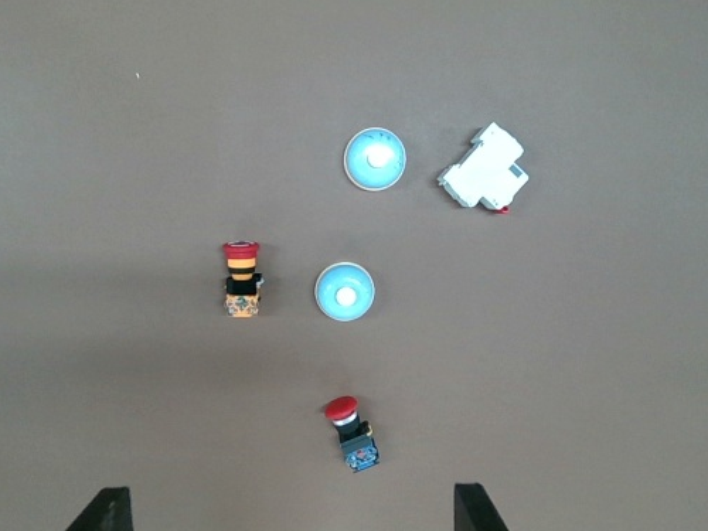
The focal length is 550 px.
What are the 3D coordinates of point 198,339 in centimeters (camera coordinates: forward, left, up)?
(59.8, 17.3, -8.2)

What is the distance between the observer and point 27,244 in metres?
0.57

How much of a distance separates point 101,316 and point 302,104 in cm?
31.7

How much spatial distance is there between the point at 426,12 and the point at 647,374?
18.42 inches

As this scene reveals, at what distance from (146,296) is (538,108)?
46.5cm

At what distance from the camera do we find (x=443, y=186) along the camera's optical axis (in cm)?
59.1

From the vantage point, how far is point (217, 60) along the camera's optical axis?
0.57 metres

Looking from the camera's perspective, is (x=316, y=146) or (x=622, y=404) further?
(x=622, y=404)

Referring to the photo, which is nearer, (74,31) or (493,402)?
(74,31)

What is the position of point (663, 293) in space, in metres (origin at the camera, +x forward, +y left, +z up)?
(0.623, -0.345, -0.032)

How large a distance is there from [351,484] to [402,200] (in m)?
0.33

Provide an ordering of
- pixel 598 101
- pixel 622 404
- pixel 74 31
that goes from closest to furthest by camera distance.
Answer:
pixel 74 31 < pixel 598 101 < pixel 622 404

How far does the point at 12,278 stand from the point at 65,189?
0.12m

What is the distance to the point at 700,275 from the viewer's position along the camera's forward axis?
622 millimetres

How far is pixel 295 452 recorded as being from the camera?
621 mm

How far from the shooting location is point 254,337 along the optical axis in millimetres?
602

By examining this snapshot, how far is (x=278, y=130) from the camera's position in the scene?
0.58 m

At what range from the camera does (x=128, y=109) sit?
22.27 inches

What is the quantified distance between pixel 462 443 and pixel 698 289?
31.5 cm

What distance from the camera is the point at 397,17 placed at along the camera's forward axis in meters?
0.57

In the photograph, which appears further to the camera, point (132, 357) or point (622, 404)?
point (622, 404)

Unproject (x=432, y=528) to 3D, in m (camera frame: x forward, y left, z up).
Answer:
(0.642, -0.094, -0.316)

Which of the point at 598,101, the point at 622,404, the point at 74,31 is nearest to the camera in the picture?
the point at 74,31
